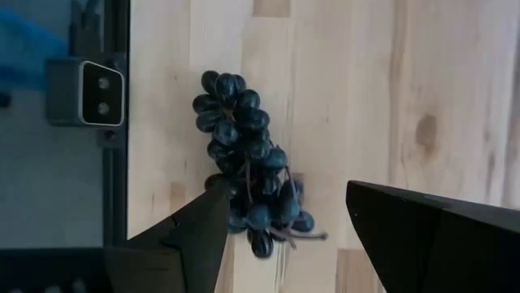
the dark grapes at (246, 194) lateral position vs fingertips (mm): 24 left
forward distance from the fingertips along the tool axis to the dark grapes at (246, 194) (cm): 7
